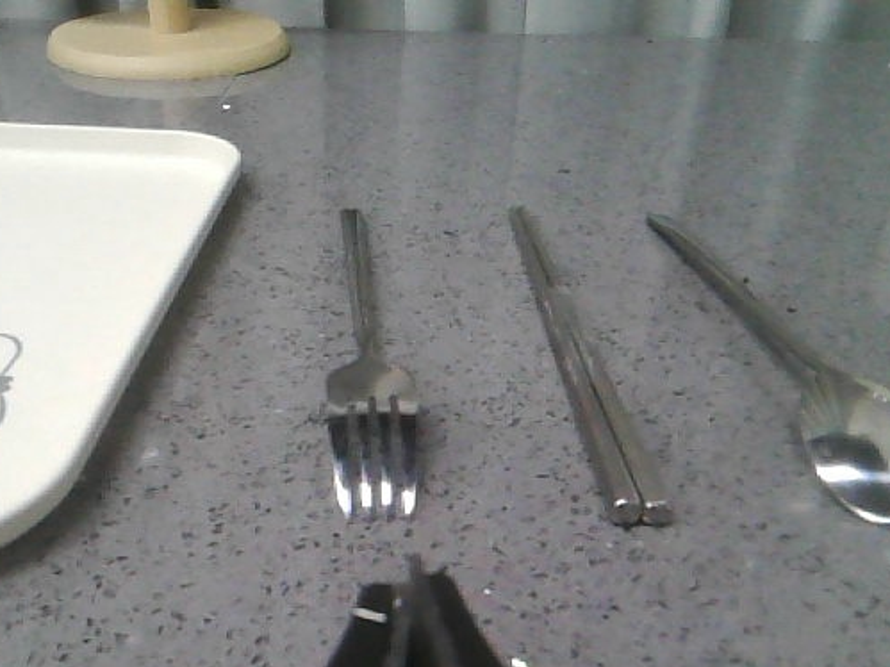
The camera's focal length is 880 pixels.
Printed on a clear overhead transparency and flipped over, which side of the slim shiny metal utensil @ (628, 480) would the fork @ (371, 393) show up on, right or left?
right
Is the strip of image to the left of the slim shiny metal utensil @ (628, 480) wider than the strip to its right?
yes
Which half of the photo would you search to find the spoon @ (878, 455), left or right?
right
Starting at the spoon @ (878, 455) and applying the offset to the fork @ (371, 393) twice, on which side of the fork @ (371, 393) do you land, right or left?
left
